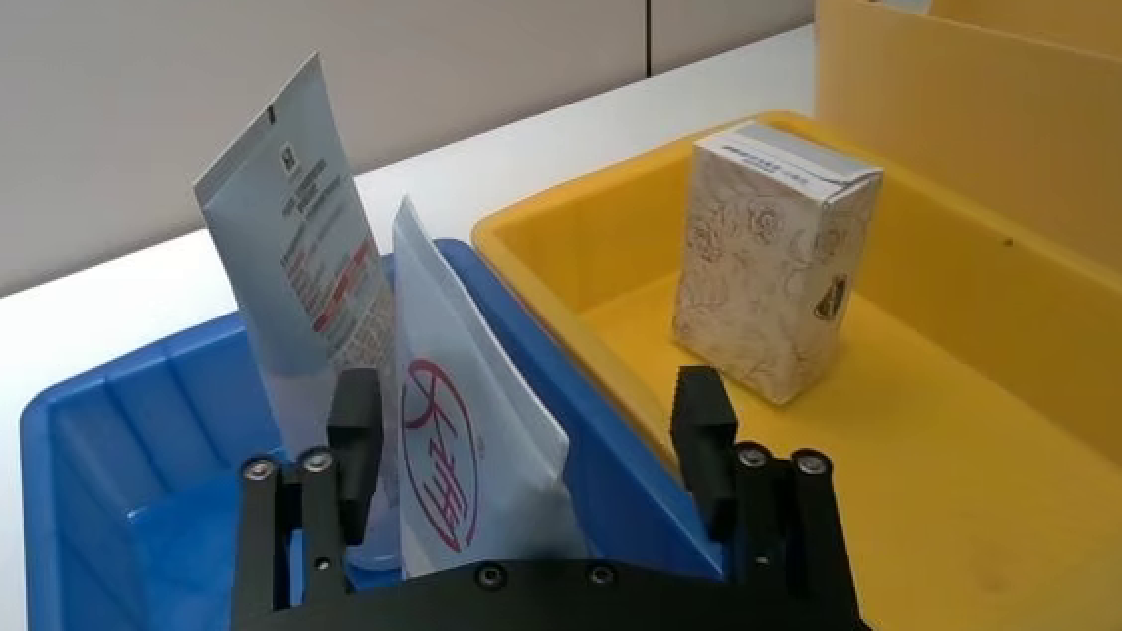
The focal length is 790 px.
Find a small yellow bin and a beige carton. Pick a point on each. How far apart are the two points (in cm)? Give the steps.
Small yellow bin: at (971, 405), depth: about 30.5 cm
Beige carton: at (776, 202), depth: about 26.3 cm
Gap in the image plane: about 11.8 cm
Depth gap = 30.5 - 26.3 = 4.2 cm
Straight-line distance = sqrt(gap in the image plane^2 + depth gap^2) = sqrt(11.8^2 + 4.2^2) = 12.5 cm
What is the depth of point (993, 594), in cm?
25.0
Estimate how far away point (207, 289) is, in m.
0.413
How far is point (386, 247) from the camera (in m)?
0.432
